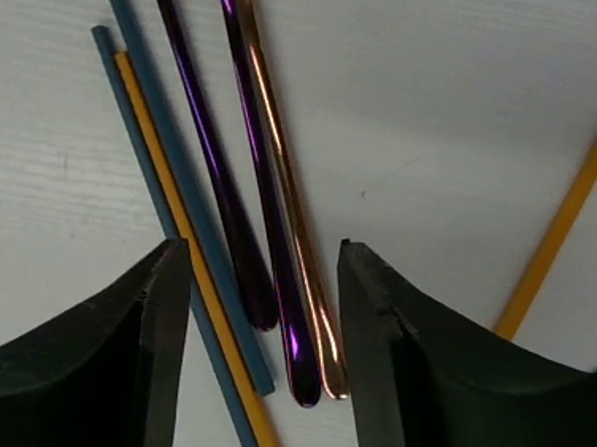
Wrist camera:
Seen from the camera, the surface at x=234, y=126 lies at a depth of 19.6 cm.
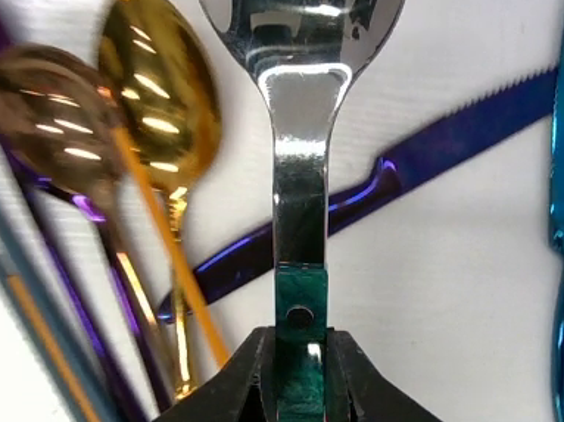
Seen from the camera, the surface at x=134, y=275 lies at a depth of 21.5 cm.
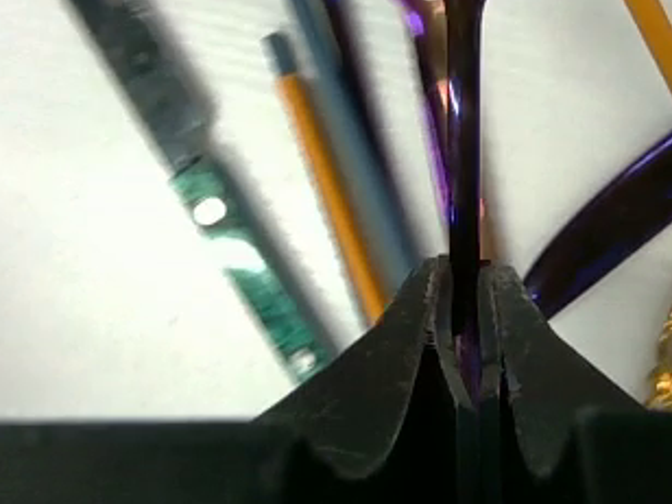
Seen from the camera, the surface at x=177, y=75 lies at a depth of 21.7 cm.
